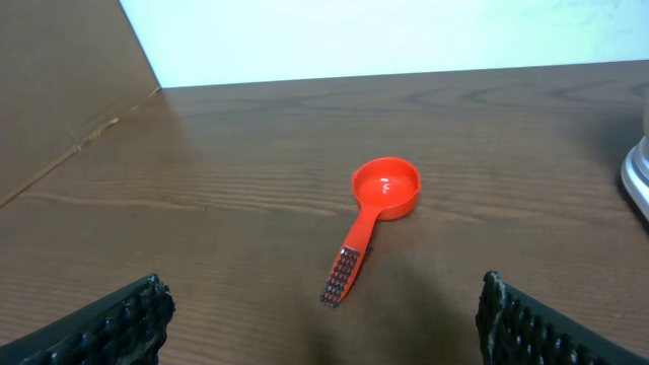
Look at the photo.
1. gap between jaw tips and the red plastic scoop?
24.6cm.
